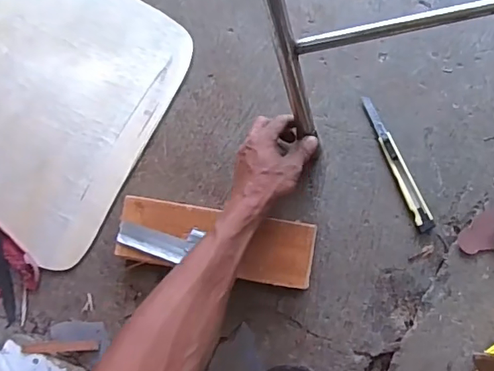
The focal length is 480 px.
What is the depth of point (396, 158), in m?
0.596
